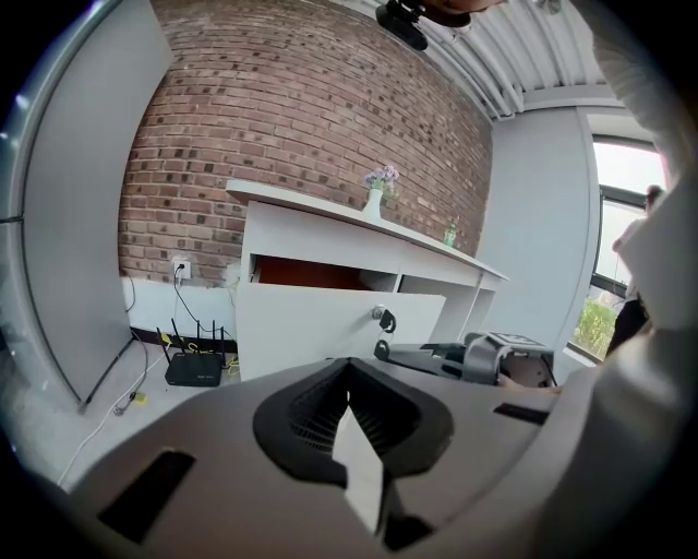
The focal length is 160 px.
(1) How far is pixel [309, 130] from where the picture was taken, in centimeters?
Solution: 63.1 centimeters
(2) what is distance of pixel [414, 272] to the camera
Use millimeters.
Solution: 409 millimeters
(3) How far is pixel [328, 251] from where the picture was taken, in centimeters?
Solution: 28.2 centimeters
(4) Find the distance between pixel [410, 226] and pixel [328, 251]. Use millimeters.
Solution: 936 millimeters
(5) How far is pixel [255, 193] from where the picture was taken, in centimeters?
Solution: 16.2 centimeters
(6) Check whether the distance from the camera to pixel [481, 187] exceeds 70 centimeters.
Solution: yes
